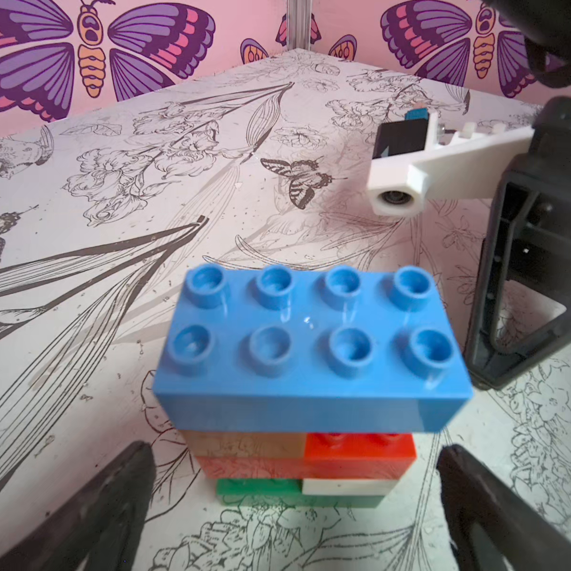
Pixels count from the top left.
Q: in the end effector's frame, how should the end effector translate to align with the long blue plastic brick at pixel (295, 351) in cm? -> 0.1 centimeters to the left and 4.4 centimeters up
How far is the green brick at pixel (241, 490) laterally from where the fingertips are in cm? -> 2.1 centimeters to the left
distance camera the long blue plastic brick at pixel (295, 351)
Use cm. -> 6.9 centimeters
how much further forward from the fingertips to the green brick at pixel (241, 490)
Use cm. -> 1.2 centimeters
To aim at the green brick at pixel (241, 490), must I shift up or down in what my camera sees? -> Down
